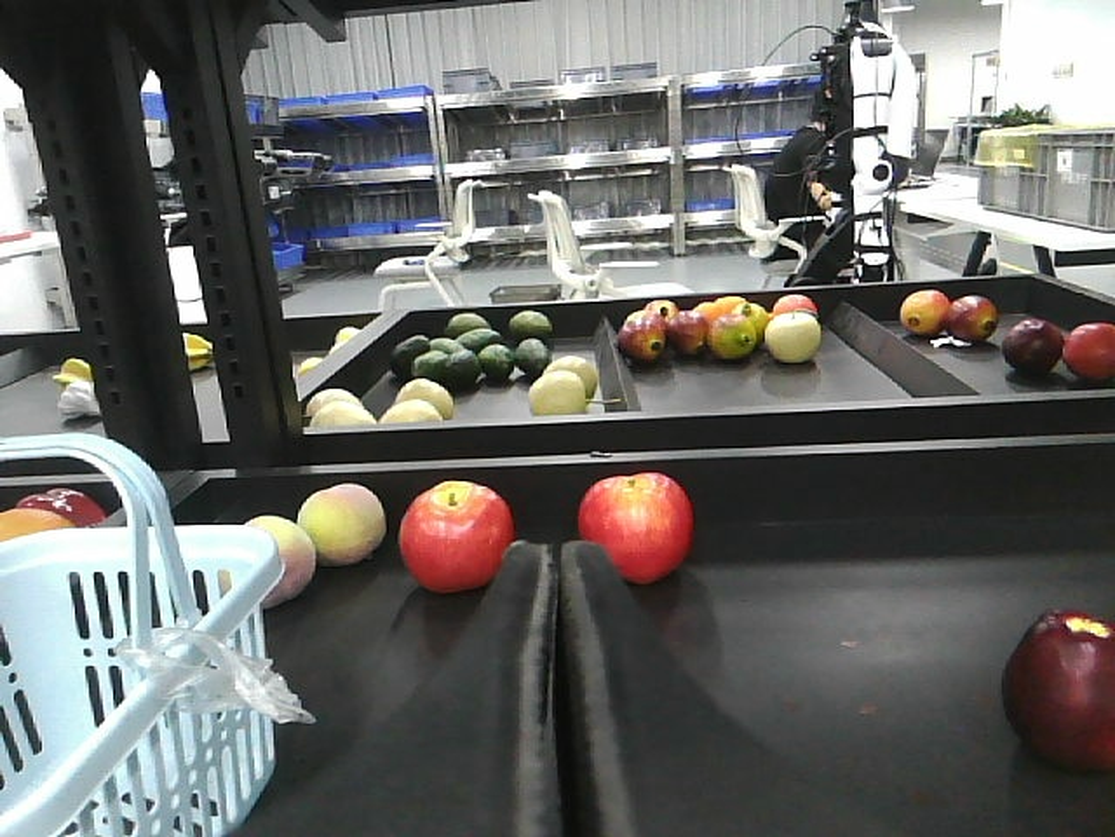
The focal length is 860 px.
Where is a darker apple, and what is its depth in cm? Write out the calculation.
Pixel: (1061, 689)
Edges: (1058, 612), (1058, 764)
Span in the image = 764 − 612 = 152 px
True span ≈ 8.2 cm
Depth = focal length × true span / span in the image = 860 × 8.2 / 152 = 46.4 cm
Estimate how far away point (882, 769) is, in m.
0.50
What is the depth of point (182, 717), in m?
0.42
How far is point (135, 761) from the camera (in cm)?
38.4
